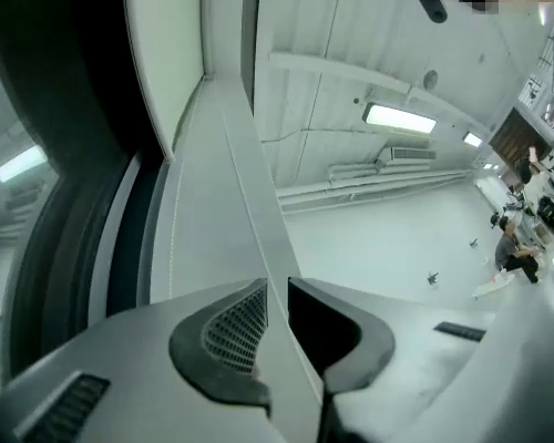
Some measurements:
<question>Of point (x=187, y=249) and point (x=428, y=263), which is a longer way from the camera?
Options: point (x=428, y=263) | point (x=187, y=249)</question>
<answer>point (x=428, y=263)</answer>
<question>Of point (x=314, y=265) and point (x=349, y=50), which is a longer way from the camera?
Options: point (x=314, y=265) | point (x=349, y=50)</question>
<answer>point (x=314, y=265)</answer>
<question>Of point (x=336, y=101) and point (x=401, y=152), which is a longer way from the camera?
Options: point (x=401, y=152) | point (x=336, y=101)</question>
<answer>point (x=401, y=152)</answer>
<question>Give the depth of point (x=416, y=280) relative to the camera.
Options: 2.8 ft | 1.9 ft | 6.1 ft | 4.1 ft</question>
<answer>6.1 ft</answer>
